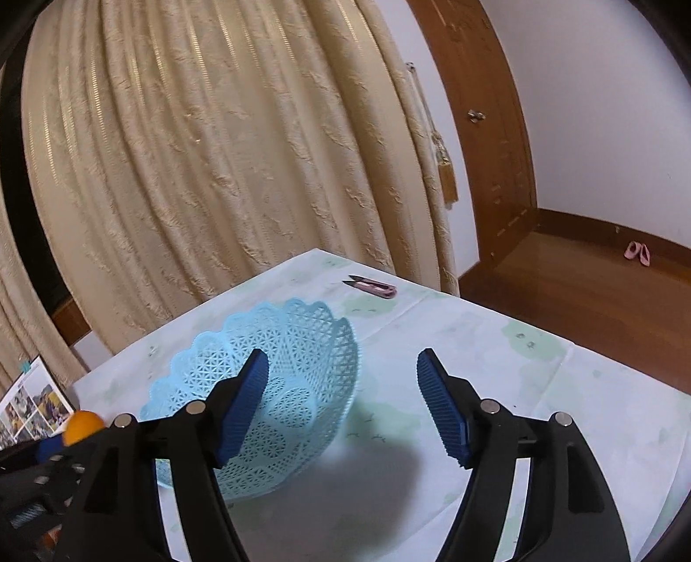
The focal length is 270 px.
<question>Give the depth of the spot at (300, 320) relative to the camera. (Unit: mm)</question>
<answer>Somewhere near 266 mm.</answer>
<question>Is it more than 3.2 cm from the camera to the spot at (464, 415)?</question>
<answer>yes</answer>
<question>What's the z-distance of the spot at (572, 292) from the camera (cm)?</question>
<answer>I'd estimate 113.3 cm.</answer>
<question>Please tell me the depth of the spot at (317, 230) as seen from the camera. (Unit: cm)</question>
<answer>About 78.4 cm.</answer>
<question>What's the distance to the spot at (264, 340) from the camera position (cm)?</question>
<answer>27.9 cm or so.</answer>
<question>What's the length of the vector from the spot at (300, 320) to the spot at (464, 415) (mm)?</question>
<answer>About 213 mm, straight-line.</answer>
